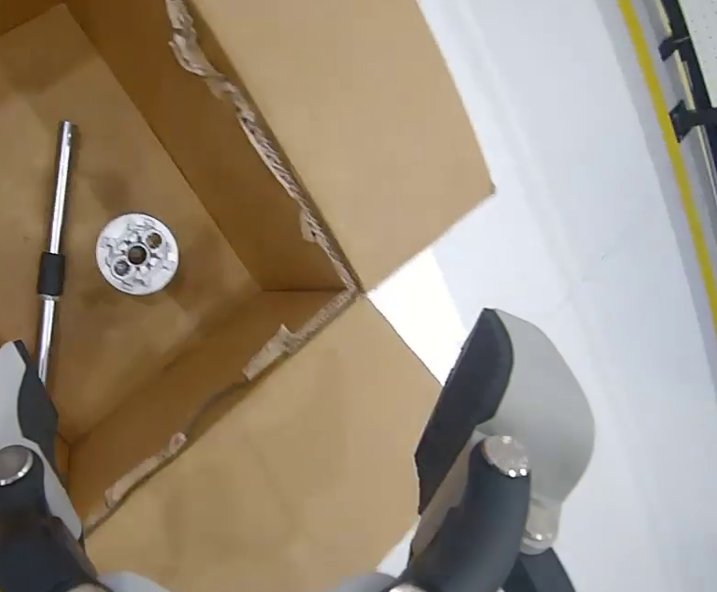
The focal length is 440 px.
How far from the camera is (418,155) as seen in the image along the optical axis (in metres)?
0.304

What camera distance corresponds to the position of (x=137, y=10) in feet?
0.839

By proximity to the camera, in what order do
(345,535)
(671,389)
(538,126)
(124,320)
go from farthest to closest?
(671,389), (538,126), (124,320), (345,535)

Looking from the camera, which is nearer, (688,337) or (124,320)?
(124,320)

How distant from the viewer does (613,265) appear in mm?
1871

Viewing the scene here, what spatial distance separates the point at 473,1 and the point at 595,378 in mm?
1376

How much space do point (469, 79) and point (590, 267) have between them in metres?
0.823

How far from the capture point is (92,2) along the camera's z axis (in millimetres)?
287

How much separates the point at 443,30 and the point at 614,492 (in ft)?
5.943

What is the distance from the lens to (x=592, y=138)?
178.5cm

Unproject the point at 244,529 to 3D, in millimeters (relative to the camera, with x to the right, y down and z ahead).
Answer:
(-63, 132, 238)

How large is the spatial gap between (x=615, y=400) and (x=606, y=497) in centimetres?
37.6

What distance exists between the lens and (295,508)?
25.2 cm

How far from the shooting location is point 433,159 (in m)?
0.310

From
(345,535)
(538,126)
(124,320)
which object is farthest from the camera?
(538,126)

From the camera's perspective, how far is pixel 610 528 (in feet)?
6.318

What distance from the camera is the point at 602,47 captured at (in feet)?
5.937

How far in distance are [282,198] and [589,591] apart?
220.6 cm

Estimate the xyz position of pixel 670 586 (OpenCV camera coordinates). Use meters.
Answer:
(1.421, 1.330, 2.234)

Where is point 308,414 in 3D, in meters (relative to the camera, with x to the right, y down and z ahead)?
(-0.031, 0.072, 0.257)

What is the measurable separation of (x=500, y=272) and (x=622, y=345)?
72.9 centimetres

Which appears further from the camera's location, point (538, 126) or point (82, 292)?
point (538, 126)

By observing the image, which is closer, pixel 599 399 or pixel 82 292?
pixel 82 292
